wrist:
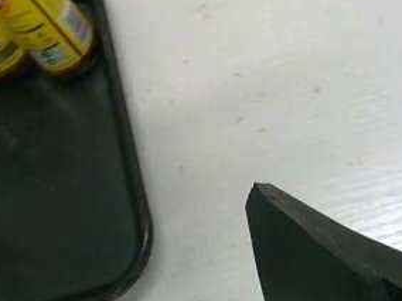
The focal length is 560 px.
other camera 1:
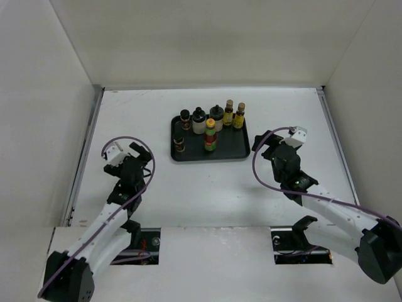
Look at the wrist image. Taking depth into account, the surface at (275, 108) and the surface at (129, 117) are 0.089 metres apart.
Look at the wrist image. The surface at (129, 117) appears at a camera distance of 0.350 metres.
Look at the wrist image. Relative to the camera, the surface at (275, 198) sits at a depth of 0.133 metres.
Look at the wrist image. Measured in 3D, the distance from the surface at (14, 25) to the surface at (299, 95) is 0.170 metres.
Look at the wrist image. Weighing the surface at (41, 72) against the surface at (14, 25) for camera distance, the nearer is the surface at (14, 25).
